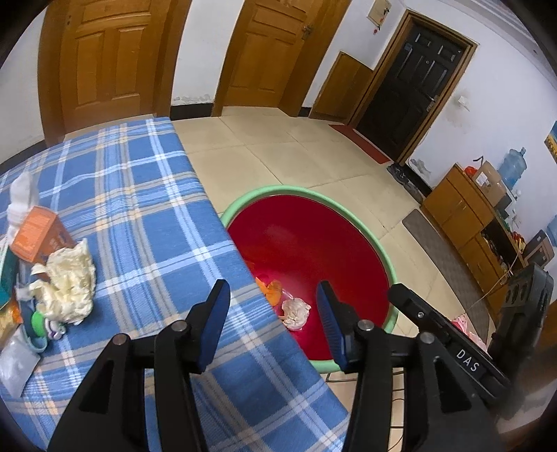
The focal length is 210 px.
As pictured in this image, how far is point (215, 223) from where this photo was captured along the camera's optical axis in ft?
0.667

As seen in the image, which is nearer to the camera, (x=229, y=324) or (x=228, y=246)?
(x=229, y=324)

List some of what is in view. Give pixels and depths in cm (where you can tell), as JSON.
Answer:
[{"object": "small wadded white-pink tissue", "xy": [296, 311], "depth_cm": 40.4}, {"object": "orange cardboard box", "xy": [37, 236]}, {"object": "crumpled cream plastic bag", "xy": [71, 278]}]

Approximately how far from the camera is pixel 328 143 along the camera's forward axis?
185.7 centimetres

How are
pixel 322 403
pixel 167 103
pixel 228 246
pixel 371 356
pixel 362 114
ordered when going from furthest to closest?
pixel 362 114 > pixel 167 103 > pixel 228 246 > pixel 322 403 > pixel 371 356

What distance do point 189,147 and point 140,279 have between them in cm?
123.5

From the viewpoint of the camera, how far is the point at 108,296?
0.413ft

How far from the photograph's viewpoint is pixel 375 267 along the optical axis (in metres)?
0.289

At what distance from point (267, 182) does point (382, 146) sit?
6.487ft

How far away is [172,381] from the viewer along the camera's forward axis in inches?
1.83

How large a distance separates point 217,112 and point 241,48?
612 mm

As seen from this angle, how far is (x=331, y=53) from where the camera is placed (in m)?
1.507

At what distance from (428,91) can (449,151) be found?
75.8cm

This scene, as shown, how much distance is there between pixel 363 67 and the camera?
1.799 m

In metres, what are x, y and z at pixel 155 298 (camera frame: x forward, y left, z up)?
(0.142, 0.094, -0.053)

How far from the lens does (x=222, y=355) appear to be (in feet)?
0.439

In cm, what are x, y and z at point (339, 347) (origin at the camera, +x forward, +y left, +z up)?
(7.1, -2.5, -4.5)

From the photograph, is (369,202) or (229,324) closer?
(229,324)
